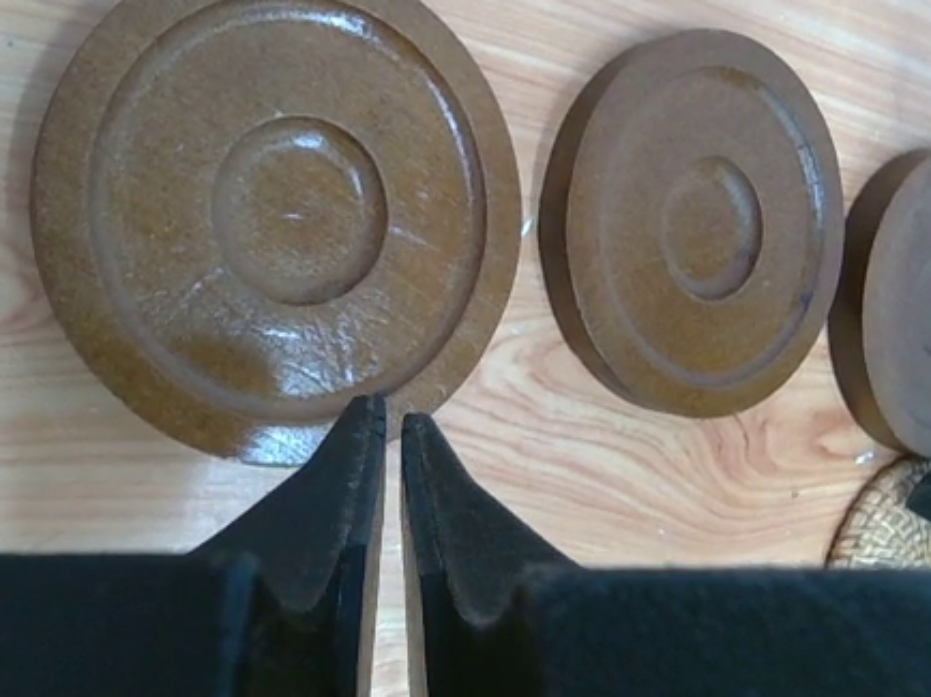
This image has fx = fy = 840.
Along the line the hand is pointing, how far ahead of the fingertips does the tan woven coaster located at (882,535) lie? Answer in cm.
5.2 centimetres more.
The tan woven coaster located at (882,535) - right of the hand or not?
Yes
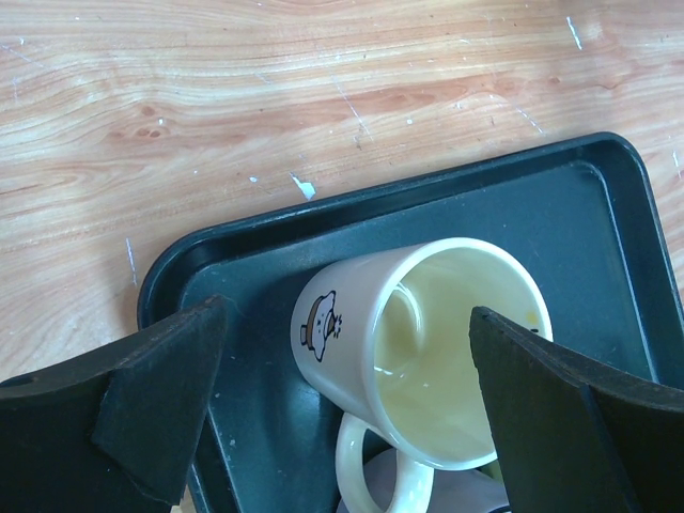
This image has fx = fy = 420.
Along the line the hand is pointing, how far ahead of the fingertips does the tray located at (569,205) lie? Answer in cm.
14.5 centimetres more.
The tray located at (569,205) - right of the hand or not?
Yes
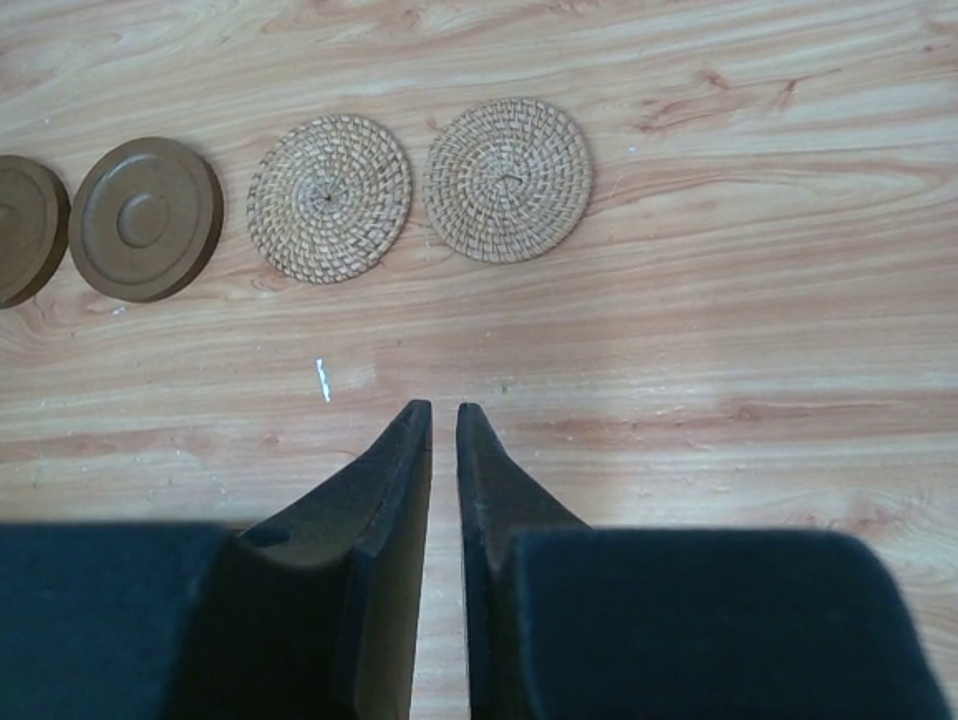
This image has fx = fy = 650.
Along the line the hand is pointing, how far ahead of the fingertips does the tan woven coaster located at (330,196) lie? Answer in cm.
23.4 centimetres more.
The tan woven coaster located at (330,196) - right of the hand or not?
No
